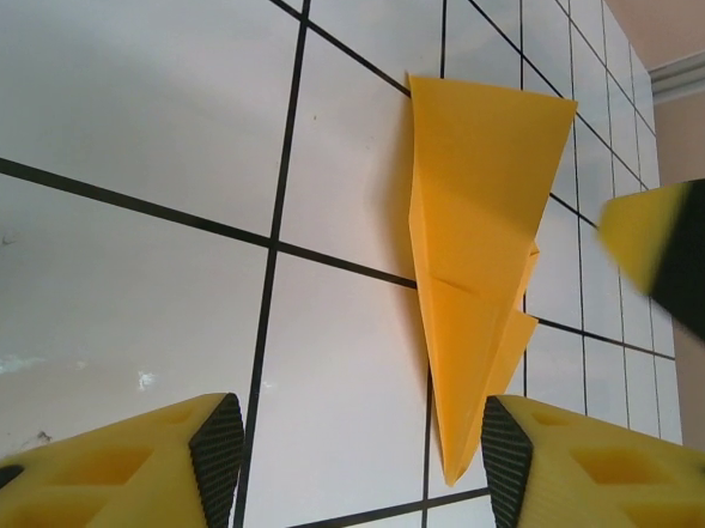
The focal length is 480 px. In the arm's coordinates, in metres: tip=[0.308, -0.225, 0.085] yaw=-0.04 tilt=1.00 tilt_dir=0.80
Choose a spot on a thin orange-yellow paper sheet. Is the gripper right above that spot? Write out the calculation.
Thin orange-yellow paper sheet: pixel (490, 144)
Where the gripper would land: (182, 390)
Offset right in the picture ≈ 0.129 m
Offset up in the picture ≈ 0.111 m
Picture right, in the arm's axes = (cos(yaw), sin(yaw)) = (cos(-0.04), sin(-0.04)) = (0.999, -0.040)
Picture up, in the arm's axes = (-sin(yaw), cos(yaw)) = (0.040, 0.999)
Move = offset right × picture right + offset up × picture up = 0.129 × (0.999, -0.040) + 0.111 × (0.040, 0.999) = (0.133, 0.106) m
New position = tip + move = (0.308, -0.225) + (0.133, 0.106) = (0.441, -0.119) m
Length of the move = √(0.133² + 0.106²) = 0.170 m
Lined up (within 0.02 m)? 0.170 ≥ 0.02, so no
